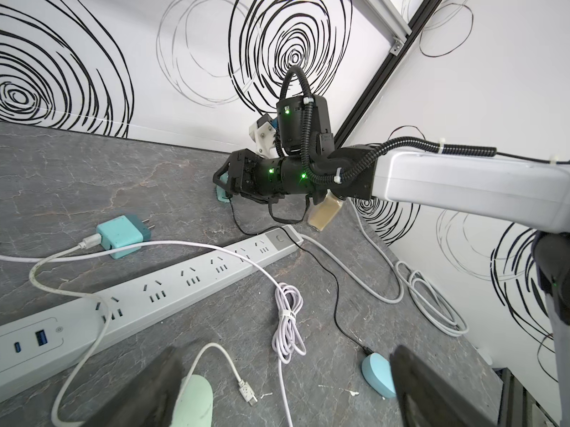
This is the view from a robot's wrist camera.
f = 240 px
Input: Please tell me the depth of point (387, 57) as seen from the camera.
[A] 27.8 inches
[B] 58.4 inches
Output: A
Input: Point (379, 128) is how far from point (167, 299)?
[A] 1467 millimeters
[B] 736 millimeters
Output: B
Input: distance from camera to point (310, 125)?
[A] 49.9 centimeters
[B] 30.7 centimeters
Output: B
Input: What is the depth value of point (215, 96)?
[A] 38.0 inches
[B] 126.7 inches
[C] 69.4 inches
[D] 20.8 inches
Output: D
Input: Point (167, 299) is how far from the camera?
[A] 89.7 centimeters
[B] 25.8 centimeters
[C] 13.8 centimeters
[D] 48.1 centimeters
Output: B
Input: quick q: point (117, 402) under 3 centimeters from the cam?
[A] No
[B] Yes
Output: A
